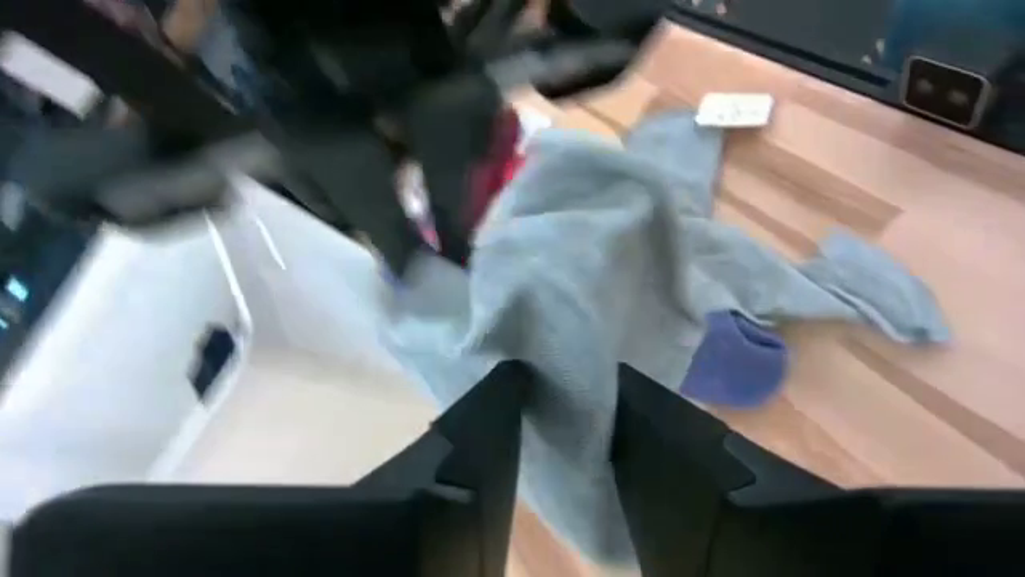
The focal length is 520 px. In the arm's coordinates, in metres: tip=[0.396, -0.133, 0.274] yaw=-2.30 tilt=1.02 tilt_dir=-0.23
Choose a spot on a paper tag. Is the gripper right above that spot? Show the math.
Paper tag: pixel (731, 111)
Spot straight below the gripper: (565, 383)
Error right in the image ≈ 0.014 m
Error up in the image ≈ 0.267 m
Image right, in the arm's axes = (cos(yaw), sin(yaw)) = (cos(-2.30), sin(-2.30)) = (-0.666, -0.746)
Image up, in the arm's axes = (-sin(yaw), cos(yaw)) = (0.746, -0.666)
Move = error right · image right + error up · image up = 0.014 · (-0.666, -0.746) + 0.267 · (0.746, -0.666) = (0.190, -0.188) m
Goal = tip + move = (0.396, -0.133) + (0.190, -0.188) = (0.586, -0.321) m
Distance to move = √(0.190² + (-0.188)²) = 0.267 m
Lined up (within 0.02 m)? 0.267 ≥ 0.02, so no
